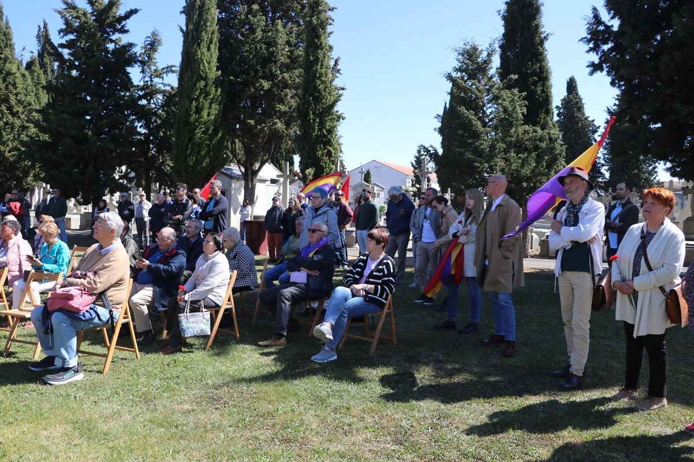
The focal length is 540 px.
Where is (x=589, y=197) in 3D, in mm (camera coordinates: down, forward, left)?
(-307, 4883, -2202)

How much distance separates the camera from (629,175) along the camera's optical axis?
40.4 m

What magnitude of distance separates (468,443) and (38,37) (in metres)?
49.5

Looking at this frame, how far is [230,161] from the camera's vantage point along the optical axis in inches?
1150

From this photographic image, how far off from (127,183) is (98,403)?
65.9 feet

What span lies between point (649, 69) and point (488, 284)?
22.0 feet

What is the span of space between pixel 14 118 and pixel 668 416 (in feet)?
92.9

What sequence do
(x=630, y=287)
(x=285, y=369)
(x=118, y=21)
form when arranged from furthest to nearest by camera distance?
(x=118, y=21) > (x=285, y=369) > (x=630, y=287)

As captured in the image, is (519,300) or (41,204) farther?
(41,204)

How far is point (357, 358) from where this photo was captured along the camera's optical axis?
18.6ft

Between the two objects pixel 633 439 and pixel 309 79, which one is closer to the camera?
pixel 633 439

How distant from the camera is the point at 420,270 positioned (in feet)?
29.5

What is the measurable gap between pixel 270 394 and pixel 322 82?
73.3 ft

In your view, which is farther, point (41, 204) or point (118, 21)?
point (118, 21)

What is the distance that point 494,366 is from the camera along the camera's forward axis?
5391 millimetres

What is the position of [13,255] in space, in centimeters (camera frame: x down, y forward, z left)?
(32, 707, 438)

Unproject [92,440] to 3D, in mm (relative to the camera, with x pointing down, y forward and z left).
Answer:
(1449, 3707, 1756)

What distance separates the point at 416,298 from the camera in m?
8.92

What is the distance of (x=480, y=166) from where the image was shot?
51.2 ft

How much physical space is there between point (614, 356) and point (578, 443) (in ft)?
7.97

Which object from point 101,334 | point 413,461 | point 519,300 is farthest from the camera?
point 519,300

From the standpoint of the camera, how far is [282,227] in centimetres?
1255

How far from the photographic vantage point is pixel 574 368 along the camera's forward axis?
483 centimetres
